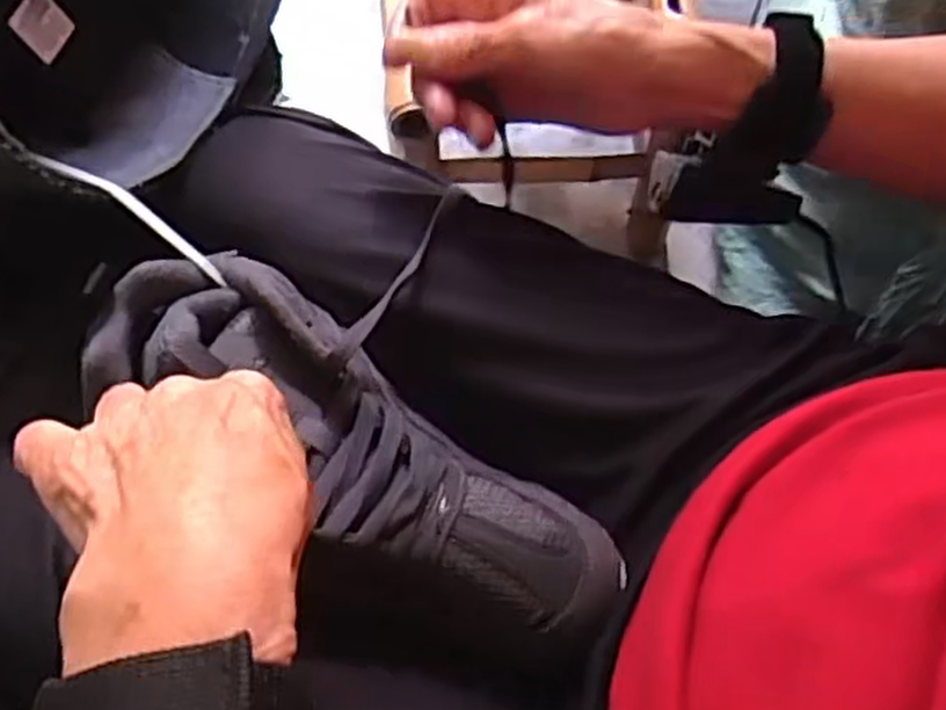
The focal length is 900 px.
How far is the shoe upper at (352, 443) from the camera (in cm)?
37.2
